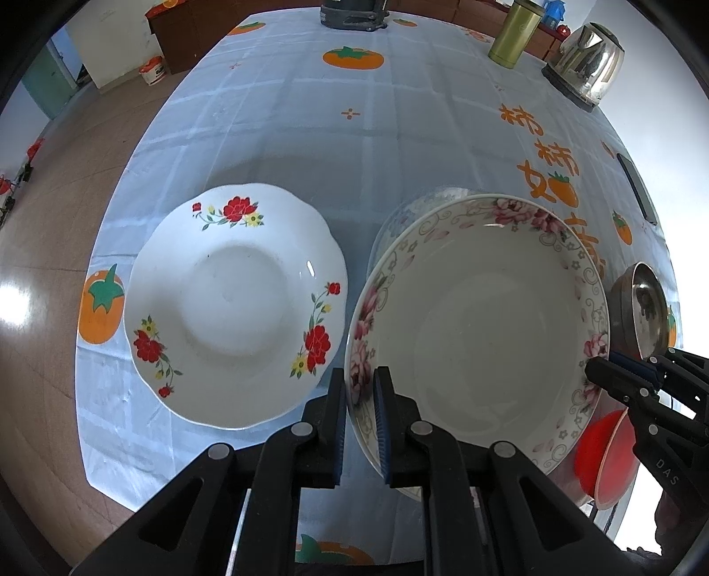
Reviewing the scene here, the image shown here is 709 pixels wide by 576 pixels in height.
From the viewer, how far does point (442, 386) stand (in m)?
0.146

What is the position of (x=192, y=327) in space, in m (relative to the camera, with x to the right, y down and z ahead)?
(-0.127, 0.017, 0.183)

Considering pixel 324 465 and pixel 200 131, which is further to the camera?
pixel 200 131

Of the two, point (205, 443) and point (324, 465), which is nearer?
point (324, 465)

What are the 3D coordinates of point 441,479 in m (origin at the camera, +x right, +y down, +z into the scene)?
(0.021, 0.043, 0.055)

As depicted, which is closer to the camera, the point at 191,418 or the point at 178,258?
the point at 191,418

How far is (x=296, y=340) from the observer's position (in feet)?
0.587

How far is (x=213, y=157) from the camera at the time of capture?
0.725ft

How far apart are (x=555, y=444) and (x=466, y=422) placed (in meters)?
0.070

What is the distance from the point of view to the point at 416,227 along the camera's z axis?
0.116 m

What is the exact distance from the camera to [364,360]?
4.82 inches

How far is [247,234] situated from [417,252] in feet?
0.452

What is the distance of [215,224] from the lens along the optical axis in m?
0.190

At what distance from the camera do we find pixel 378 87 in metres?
0.257

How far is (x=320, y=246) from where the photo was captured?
180mm

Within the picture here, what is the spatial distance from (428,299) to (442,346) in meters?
0.028

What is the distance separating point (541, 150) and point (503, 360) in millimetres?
311

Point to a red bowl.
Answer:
(605, 461)
